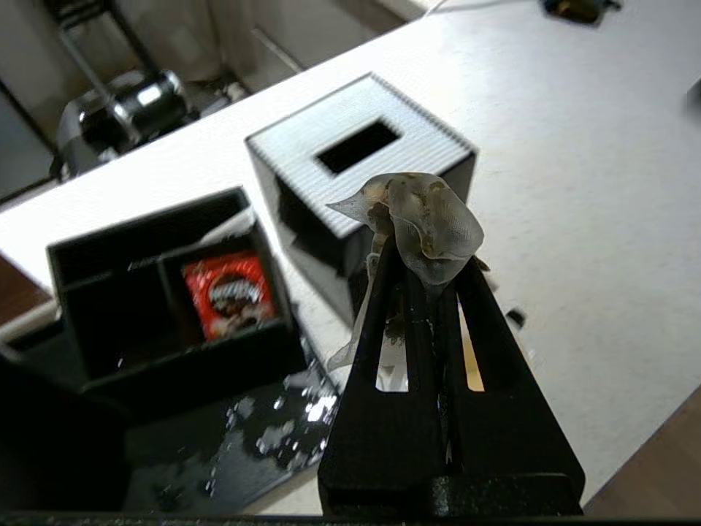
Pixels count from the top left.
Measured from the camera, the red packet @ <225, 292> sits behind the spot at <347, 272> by 5.4 cm.
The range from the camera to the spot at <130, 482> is 38.9 cm.
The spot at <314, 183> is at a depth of 35.7 cm.
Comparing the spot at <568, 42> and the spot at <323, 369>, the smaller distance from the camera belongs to the spot at <323, 369>.
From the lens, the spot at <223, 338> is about 37.6 cm away.
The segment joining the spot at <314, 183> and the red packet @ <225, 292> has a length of 12.9 cm.
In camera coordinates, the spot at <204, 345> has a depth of 37.7 cm.
